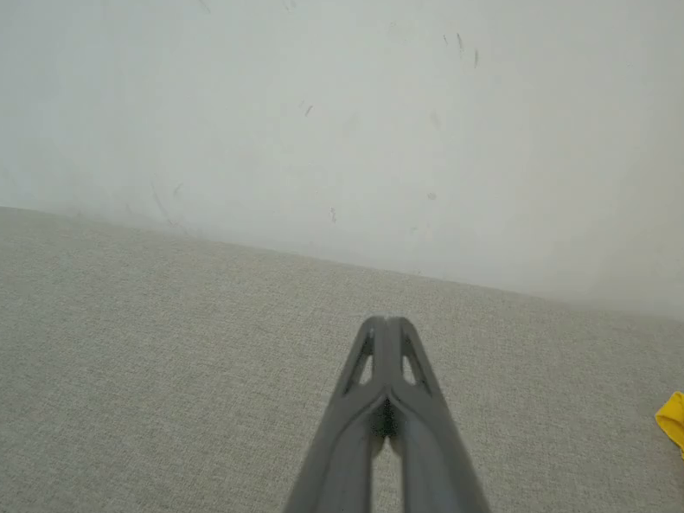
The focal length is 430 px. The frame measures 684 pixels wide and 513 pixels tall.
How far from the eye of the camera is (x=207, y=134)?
1.843 ft

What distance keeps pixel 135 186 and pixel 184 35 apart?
0.738 ft

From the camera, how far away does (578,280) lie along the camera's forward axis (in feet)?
1.619

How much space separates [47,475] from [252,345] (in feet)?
0.441

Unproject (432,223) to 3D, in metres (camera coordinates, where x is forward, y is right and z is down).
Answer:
(0.521, 0.112, -0.040)

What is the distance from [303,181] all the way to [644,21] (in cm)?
39.5

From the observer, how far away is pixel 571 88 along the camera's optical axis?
1.345ft

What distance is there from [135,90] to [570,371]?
1.919 ft

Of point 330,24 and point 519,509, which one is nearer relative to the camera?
point 519,509

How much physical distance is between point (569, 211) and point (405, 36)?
261 mm

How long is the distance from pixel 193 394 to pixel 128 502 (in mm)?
70

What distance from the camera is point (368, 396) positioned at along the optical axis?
0.252 ft

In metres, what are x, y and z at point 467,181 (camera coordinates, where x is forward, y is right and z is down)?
(0.484, 0.144, -0.087)

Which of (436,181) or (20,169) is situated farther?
(20,169)

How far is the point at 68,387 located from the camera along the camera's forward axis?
27.9 centimetres

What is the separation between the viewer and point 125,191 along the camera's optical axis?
2.112ft

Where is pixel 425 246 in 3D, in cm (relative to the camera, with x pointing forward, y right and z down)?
(53.6, 10.6, -1.3)

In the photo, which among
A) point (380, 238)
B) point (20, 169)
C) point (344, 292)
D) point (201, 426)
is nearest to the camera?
point (201, 426)

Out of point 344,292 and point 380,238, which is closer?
point 344,292

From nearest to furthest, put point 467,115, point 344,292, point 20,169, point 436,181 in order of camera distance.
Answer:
point 344,292
point 467,115
point 436,181
point 20,169

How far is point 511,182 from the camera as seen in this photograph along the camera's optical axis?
1.538 ft

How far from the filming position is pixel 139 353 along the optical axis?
12.03 inches

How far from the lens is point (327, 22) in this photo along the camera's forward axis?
0.461 metres
